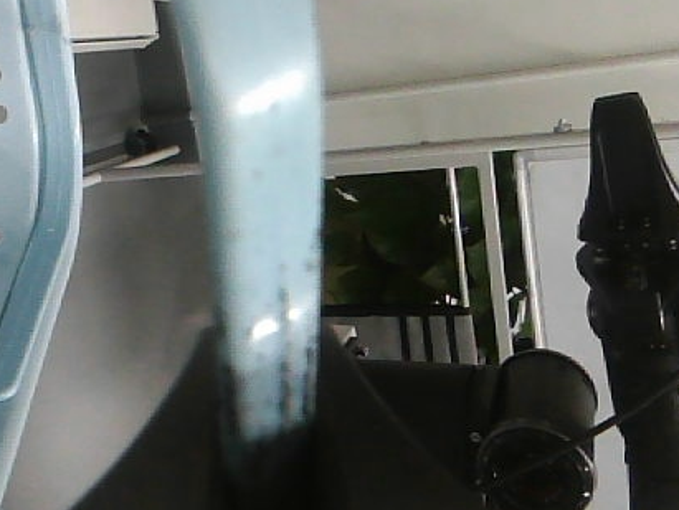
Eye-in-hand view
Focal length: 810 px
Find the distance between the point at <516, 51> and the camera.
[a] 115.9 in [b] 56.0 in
b
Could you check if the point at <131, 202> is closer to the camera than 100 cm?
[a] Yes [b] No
b
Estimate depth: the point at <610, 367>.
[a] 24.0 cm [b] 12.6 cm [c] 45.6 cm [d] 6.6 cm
c
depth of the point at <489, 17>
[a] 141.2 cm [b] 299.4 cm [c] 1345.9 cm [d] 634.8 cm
a
